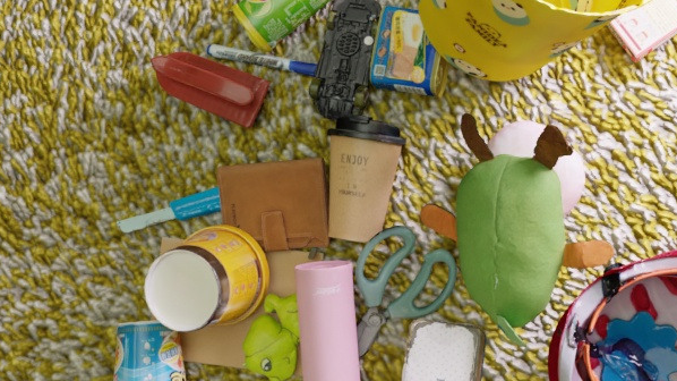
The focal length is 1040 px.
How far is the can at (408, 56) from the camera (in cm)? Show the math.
Edges: (408, 8), (408, 93)
True span ≈ 10.0 cm
Apparent span = 93 − 8 = 85 px
Depth = focal length × true span / apparent span = 1040 × 10.0 / 85 = 122.4 cm
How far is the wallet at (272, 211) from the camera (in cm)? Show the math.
Edges: (221, 205), (327, 205)
True span ≈ 12.7 cm
Apparent span = 327 − 221 = 106 px
Depth = focal length × true span / apparent span = 1040 × 12.7 / 106 = 124.6 cm
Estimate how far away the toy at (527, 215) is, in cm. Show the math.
Edges: (466, 114), (521, 345)
True span ≈ 25.7 cm
Apparent span = √((521 − 466)² + (345 − 114)²) = 237 px
Depth = focal length × true span / apparent span = 1040 × 25.7 / 237 = 112.8 cm
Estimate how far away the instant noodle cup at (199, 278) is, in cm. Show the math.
Edges: (145, 279), (268, 279)
True span ≈ 14.2 cm
Apparent span = 268 − 145 = 123 px
Depth = focal length × true span / apparent span = 1040 × 14.2 / 123 = 120.1 cm
